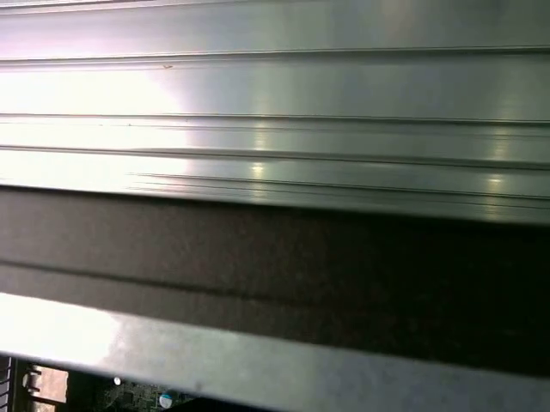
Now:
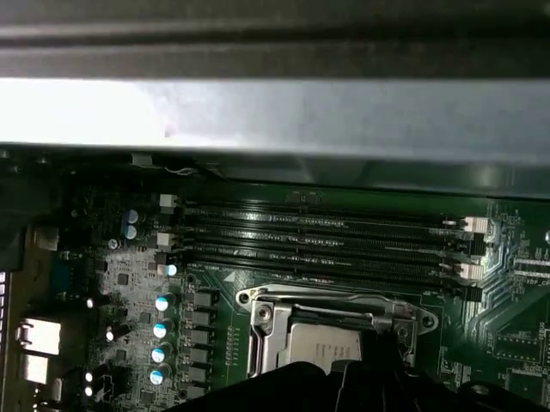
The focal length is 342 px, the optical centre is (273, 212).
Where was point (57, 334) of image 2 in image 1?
[64, 382]
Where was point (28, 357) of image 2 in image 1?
[35, 404]
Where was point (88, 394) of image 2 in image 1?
out of view
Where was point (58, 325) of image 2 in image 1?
[66, 373]
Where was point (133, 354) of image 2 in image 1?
[140, 397]
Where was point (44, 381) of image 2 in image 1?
out of view
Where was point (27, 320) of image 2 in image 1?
[34, 367]
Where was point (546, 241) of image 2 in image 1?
out of view
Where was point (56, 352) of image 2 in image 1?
[63, 400]
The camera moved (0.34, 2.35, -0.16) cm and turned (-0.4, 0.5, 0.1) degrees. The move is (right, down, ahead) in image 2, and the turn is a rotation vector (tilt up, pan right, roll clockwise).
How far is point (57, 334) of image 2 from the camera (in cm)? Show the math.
Same point in image 1: (64, 382)
Lens distortion: small
With the camera's turn undone = (64, 382) rotated by (0.4, -0.5, -0.1) degrees = (61, 380)
Shift in y = 380 − 334 = 46 px
Pixels from centre = 380 − 212 = 168 px
Depth = (focal length × move down − pixels from centre × move ahead) / shift = (342 × 2.35 − 168 × (-0.16)) / 46 = (803.7 − (-26.88)) / 46 = 830.58 / 46 = 18.1 cm
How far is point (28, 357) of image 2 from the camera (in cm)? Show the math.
Same point in image 1: (35, 404)
Lens distortion: small
With the camera's turn undone = (35, 404) rotated by (0.4, -0.5, -0.1) degrees = (32, 402)
Shift in y = 402 − 357 = 45 px
Pixels from centre = 402 − 212 = 190 px
Depth = (focal length × move down − pixels from centre × move ahead) / shift = (342 × 2.35 − 190 × (-0.16)) / 45 = (803.7 − (-30.4)) / 45 = 834.1 / 45 = 18.5 cm
